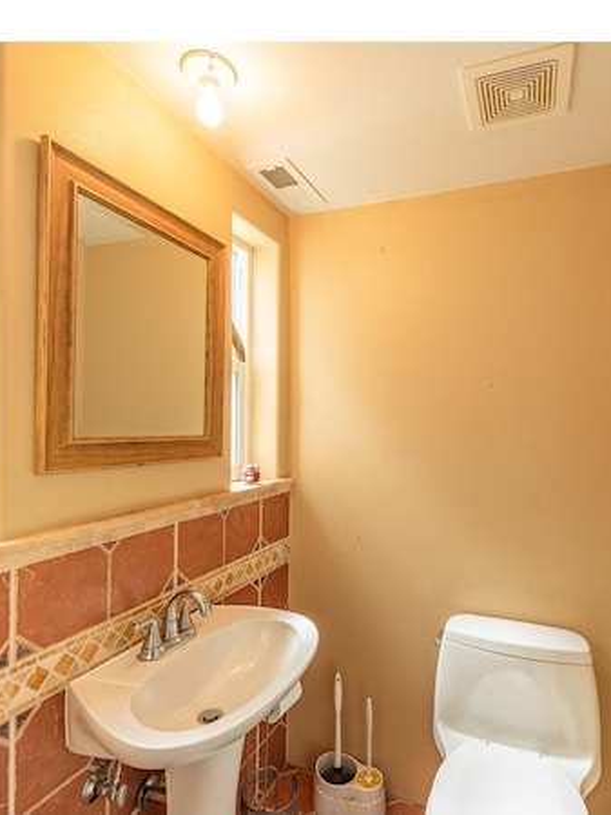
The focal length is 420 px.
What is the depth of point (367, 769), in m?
1.45
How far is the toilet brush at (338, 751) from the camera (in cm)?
146.2
